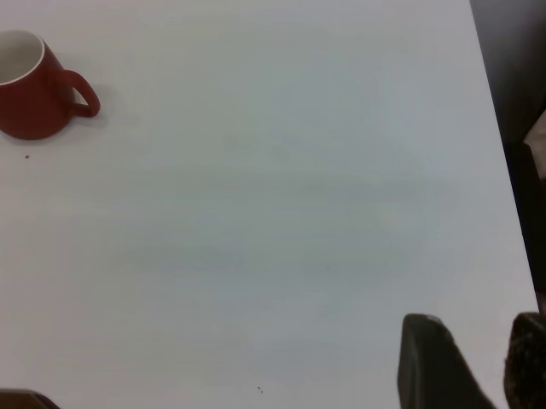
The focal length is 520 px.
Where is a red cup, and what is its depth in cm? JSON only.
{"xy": [38, 104], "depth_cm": 53.2}
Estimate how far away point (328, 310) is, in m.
0.479
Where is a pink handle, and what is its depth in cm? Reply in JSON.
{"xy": [71, 78], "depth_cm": 53.5}
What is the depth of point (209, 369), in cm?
45.6
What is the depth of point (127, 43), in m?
0.653
